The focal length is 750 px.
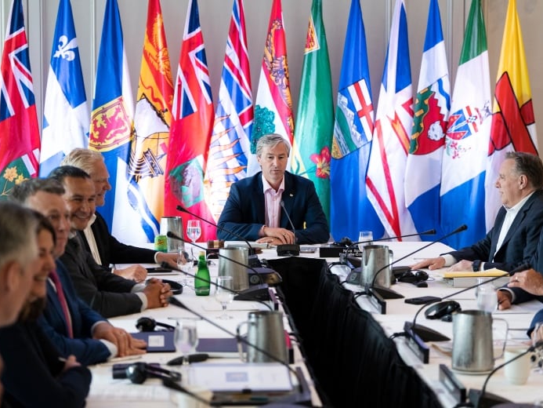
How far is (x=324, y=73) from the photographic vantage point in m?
6.23

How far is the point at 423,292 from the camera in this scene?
130 inches

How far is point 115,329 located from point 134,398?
1.59 feet

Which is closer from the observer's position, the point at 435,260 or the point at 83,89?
the point at 435,260

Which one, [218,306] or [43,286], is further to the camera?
[218,306]

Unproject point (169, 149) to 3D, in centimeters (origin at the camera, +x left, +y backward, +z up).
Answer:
(81, -598, 43)

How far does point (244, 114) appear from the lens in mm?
6109

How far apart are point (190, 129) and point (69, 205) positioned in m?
3.29

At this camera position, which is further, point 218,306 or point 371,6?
point 371,6

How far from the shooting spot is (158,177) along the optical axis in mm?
6020

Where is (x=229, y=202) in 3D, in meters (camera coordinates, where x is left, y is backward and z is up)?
(0.29, -5.20, 0.01)

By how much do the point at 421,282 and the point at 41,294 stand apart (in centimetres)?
214

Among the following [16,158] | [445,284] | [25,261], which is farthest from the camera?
[16,158]

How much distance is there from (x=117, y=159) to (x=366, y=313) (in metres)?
3.58

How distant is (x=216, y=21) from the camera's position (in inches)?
254

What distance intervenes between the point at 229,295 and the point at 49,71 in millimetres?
3934

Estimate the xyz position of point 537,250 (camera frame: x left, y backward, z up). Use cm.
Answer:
(-127, -358, -22)

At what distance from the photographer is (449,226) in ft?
20.1

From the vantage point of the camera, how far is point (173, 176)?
6.00 meters

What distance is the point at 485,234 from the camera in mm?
5963

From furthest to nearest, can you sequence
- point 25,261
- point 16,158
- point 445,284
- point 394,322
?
point 16,158, point 445,284, point 394,322, point 25,261

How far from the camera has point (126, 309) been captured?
9.36 ft

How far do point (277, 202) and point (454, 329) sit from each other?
319cm
